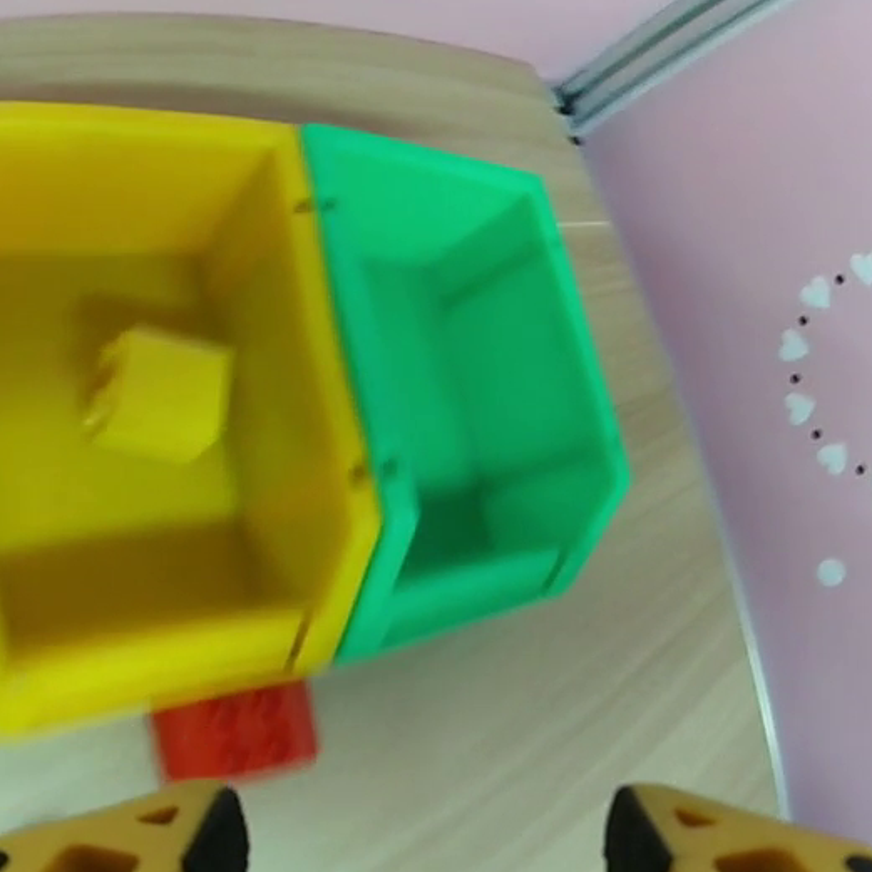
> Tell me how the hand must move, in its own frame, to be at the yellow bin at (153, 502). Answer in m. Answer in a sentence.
It's 0.096 m left, 0.034 m down and 0.149 m forward in the gripper's frame.
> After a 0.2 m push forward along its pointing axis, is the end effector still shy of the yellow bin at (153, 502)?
No.
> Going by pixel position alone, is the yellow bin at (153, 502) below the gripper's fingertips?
No.
